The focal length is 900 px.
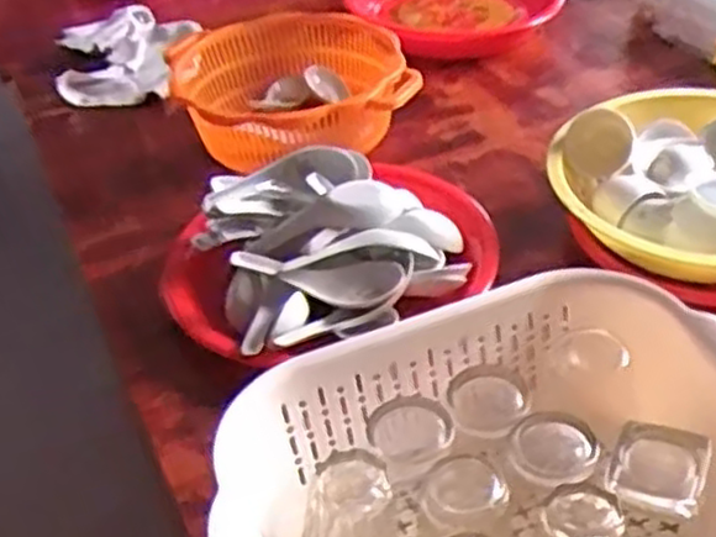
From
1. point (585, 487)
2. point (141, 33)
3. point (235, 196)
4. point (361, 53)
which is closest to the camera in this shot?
point (585, 487)

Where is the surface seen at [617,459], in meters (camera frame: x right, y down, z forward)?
(0.142, 0.105, 0.478)

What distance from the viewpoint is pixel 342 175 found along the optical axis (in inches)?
28.90

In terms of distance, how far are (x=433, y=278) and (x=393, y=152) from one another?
28.3cm

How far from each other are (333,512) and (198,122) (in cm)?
48.0

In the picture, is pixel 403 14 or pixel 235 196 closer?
pixel 235 196

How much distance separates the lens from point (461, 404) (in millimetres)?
525

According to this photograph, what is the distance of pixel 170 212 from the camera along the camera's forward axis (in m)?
0.862

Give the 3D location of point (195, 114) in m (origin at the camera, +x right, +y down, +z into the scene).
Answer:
(-0.147, -0.140, 0.849)

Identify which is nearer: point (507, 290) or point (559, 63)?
point (507, 290)

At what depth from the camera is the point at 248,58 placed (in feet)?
3.313

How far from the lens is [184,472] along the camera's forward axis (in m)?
0.614

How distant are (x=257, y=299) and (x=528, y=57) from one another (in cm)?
54.1

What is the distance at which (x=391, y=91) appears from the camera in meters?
0.840

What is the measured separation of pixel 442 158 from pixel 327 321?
28.6cm

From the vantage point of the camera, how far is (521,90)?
98.0 cm

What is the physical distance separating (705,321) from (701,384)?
0.131 feet

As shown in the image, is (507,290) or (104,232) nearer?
(507,290)

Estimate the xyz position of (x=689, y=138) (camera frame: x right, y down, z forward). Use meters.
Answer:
(0.289, -0.113, 0.766)

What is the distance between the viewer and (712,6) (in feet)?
3.275

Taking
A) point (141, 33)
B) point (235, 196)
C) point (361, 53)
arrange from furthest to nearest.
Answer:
point (141, 33), point (361, 53), point (235, 196)

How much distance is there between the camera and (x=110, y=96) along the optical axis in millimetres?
1048

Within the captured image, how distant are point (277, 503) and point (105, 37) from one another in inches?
30.50
